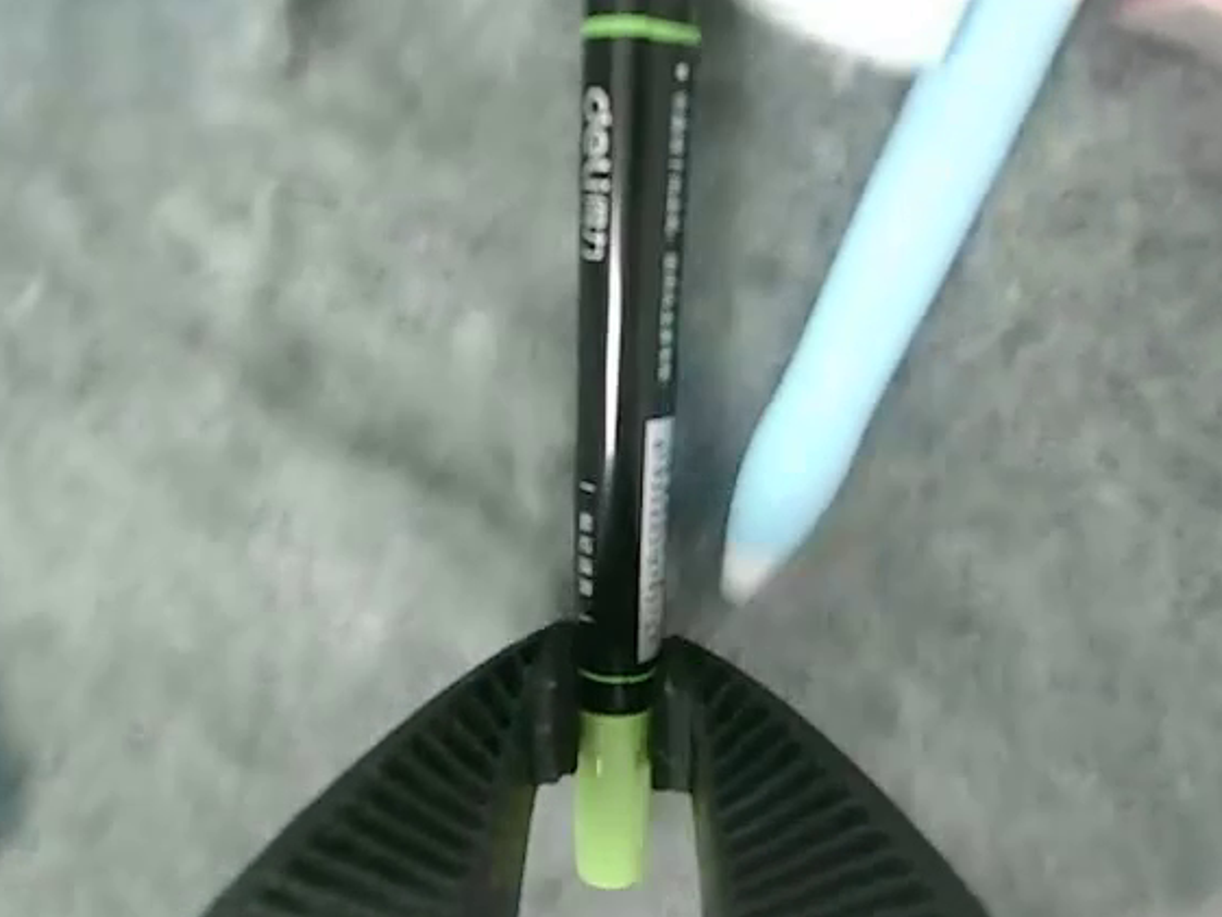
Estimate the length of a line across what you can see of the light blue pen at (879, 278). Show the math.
Real size ≈ 1.1 cm
Endpoints: (837, 257), (931, 304)
Apparent size = sqrt((931 - 837)^2 + (304 - 257)^2) = 105 px
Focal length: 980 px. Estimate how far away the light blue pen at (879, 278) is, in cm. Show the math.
Depth = focal length * real size / apparent size = 980 * 1.1 / 105 = 10.3 cm
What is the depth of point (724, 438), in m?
0.114
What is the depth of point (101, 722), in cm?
12.6
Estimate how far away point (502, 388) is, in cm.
11.1
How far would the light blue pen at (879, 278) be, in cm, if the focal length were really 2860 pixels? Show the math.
Depth = focal length * real size / apparent size = 2860 * 1.1 / 105 = 30.0 cm
